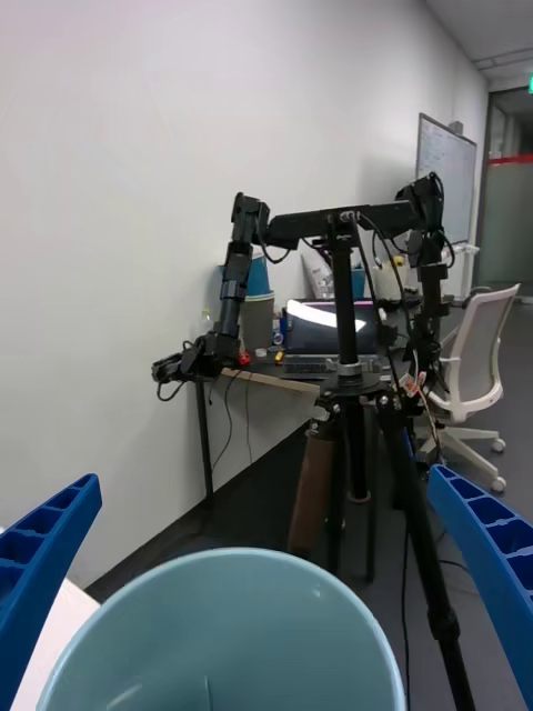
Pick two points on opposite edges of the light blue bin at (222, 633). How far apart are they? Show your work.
Real size ≈ 15.7 cm
Opposite edges: (80, 629), (381, 629)
Size in pixels = 381 − 80 = 301 px
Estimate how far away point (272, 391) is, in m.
2.32
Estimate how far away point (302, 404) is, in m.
2.59
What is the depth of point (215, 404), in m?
1.96
